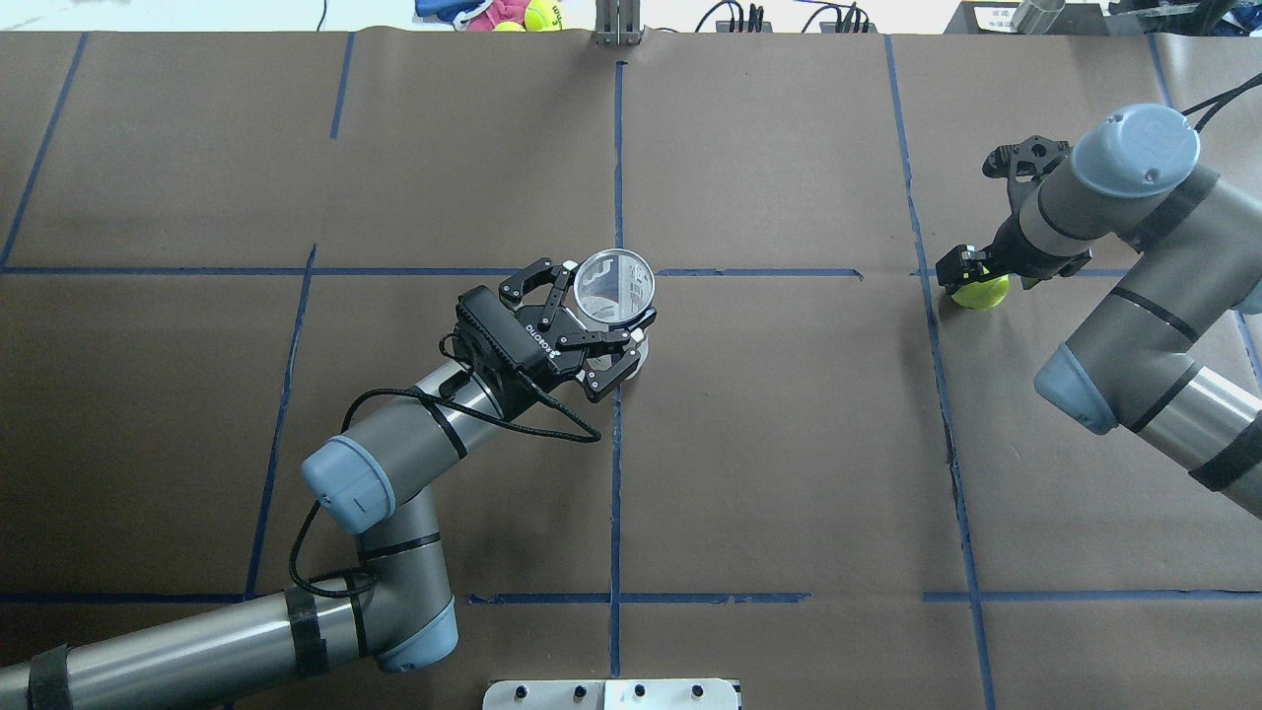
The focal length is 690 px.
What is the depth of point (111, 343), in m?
0.853
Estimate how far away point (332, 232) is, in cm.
91.1
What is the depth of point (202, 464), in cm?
80.1
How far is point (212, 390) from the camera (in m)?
0.834
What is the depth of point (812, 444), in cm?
81.9
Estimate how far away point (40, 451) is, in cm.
80.1
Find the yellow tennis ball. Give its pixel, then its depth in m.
(983, 295), 0.834 m
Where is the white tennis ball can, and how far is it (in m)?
(612, 286), 0.742 m
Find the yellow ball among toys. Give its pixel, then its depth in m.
(540, 16), 1.113 m
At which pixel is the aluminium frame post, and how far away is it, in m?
(616, 21), 0.990 m
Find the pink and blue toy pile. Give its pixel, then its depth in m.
(465, 16), 1.163 m
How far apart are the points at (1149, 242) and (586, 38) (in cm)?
77.2
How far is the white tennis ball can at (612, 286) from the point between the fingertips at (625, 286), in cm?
6.7
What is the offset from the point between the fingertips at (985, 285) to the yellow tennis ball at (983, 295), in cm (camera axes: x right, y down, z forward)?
-1.0, 1.3, -1.5
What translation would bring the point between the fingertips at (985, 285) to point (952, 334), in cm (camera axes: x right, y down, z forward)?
-3.2, 6.0, 1.8
